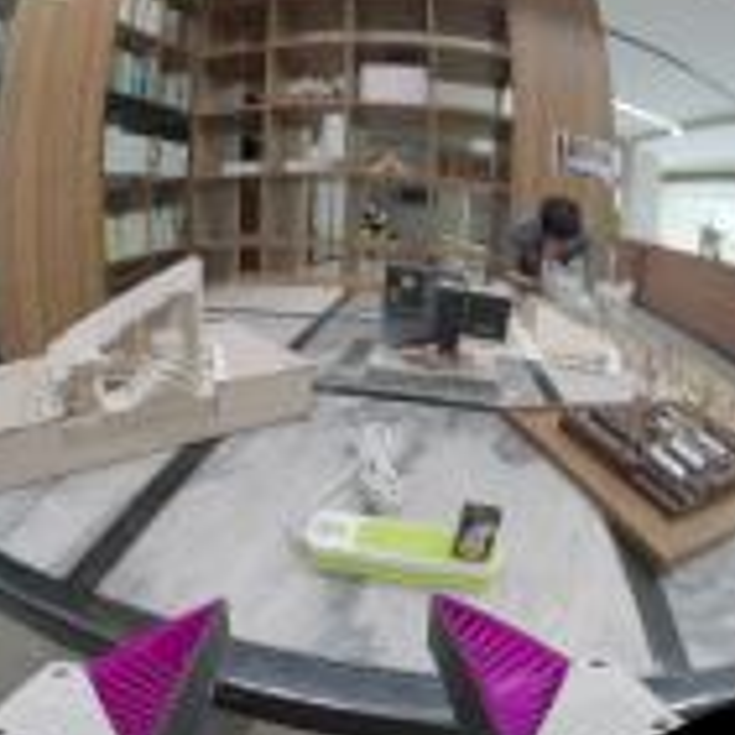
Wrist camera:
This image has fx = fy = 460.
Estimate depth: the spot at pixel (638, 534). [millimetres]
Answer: 463 millimetres
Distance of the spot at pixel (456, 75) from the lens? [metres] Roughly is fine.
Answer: 2.93 metres
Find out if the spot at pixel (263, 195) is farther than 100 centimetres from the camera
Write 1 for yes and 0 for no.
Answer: 1
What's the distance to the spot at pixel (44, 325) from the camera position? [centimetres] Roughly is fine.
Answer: 170 centimetres
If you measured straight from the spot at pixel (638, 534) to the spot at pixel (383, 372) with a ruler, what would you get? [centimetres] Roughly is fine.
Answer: 60 centimetres
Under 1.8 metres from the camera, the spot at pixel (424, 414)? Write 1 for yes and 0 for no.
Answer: 1
